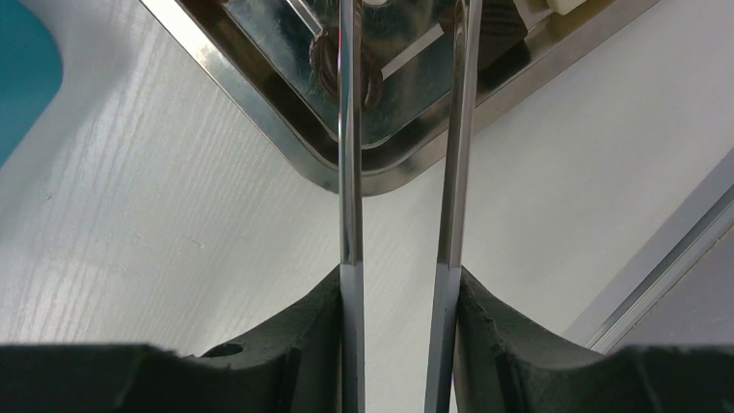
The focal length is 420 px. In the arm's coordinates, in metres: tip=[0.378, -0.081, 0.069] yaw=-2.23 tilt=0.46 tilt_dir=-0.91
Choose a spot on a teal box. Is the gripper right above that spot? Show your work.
Teal box: at (29, 67)
Spot straight below the gripper: (385, 204)
Error right in the picture ≈ -0.127 m
Error up in the picture ≈ 0.067 m
Picture right, in the arm's axes = (cos(yaw), sin(yaw)) = (cos(-2.23), sin(-2.23)) = (-0.612, -0.790)
Picture up, in the arm's axes = (-sin(yaw), cos(yaw)) = (0.790, -0.612)
Move = error right × picture right + error up × picture up = -0.127 × (-0.612, -0.790) + 0.067 × (0.790, -0.612) = (0.131, 0.059) m
Goal = tip + move = (0.378, -0.081) + (0.131, 0.059) = (0.509, -0.022) m
Length of the move = √(0.131² + 0.059²) = 0.144 m
Lined up (within 0.02 m)? 0.144 ≥ 0.02, so no
